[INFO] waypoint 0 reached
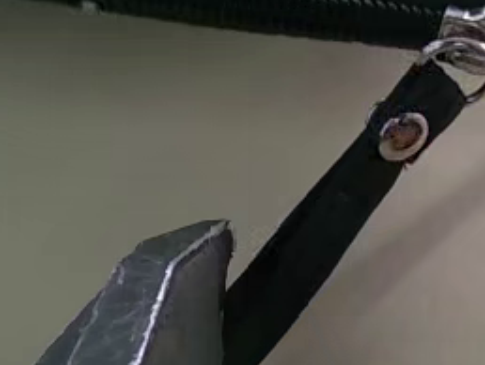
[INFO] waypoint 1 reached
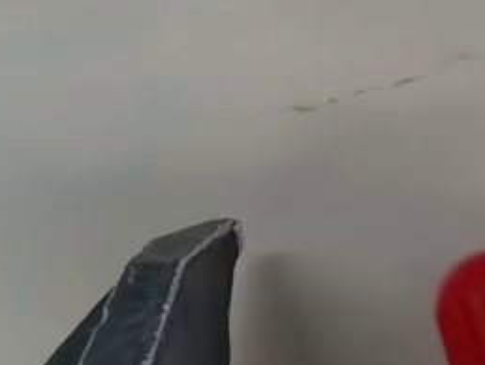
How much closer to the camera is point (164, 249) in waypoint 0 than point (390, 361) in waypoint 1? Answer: 0.020 metres
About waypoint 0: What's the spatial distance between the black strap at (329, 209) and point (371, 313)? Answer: about 0.022 metres
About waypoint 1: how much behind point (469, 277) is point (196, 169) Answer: about 0.025 metres
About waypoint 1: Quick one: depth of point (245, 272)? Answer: about 0.118 metres
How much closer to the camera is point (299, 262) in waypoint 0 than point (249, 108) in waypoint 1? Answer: 0.027 metres
